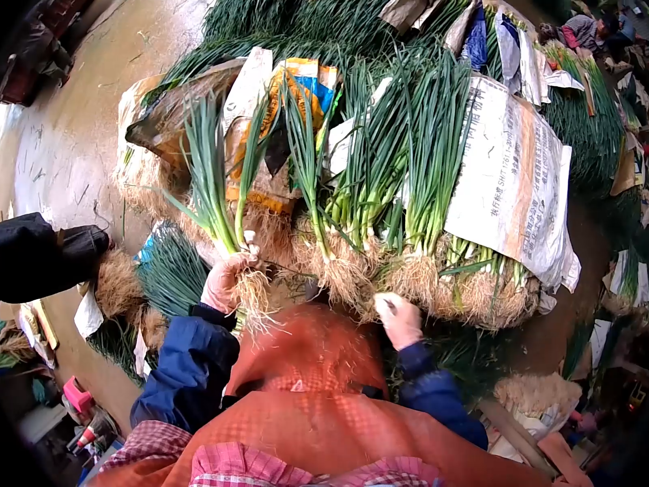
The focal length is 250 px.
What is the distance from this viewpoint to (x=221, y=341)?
0.305 m

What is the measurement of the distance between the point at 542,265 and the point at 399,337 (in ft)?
1.411

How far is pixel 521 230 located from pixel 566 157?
0.439m

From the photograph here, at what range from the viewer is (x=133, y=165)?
681mm

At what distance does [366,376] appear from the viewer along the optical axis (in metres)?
0.437

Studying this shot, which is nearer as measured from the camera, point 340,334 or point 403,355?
point 403,355

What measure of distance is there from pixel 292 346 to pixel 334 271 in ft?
0.625

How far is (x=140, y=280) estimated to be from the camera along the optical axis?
1.070 meters

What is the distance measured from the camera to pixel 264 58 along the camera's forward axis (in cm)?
68.6

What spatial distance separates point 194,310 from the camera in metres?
0.331

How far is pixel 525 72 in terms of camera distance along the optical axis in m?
0.780

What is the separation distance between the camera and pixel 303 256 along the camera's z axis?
0.695m

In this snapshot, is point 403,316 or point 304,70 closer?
point 403,316

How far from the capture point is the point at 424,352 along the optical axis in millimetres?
367

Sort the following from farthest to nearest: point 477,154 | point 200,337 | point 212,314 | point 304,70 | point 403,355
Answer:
1. point 304,70
2. point 477,154
3. point 403,355
4. point 212,314
5. point 200,337

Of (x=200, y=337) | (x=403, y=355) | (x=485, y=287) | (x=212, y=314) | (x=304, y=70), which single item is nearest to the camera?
(x=200, y=337)

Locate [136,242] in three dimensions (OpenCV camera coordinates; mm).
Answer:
(-1114, 15, 1162)

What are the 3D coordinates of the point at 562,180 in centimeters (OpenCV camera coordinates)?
(73.1, -18.5, 48.5)

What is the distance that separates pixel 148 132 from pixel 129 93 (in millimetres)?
524

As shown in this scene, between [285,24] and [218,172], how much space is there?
116.9 cm

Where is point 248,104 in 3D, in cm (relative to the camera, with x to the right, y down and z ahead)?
(-22.7, -39.5, 61.7)

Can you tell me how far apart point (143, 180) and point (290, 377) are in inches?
30.41
